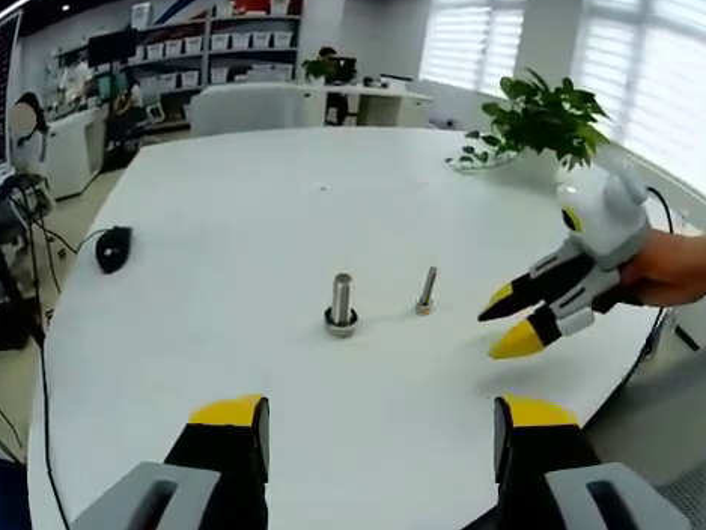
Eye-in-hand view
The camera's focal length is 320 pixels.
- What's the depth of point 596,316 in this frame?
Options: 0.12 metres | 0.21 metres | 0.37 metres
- 0.37 metres
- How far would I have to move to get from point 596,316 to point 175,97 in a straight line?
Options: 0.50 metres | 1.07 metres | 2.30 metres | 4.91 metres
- 4.91 metres
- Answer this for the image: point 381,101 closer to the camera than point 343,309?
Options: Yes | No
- No
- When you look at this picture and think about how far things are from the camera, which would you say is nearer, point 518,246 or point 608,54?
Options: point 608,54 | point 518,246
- point 518,246
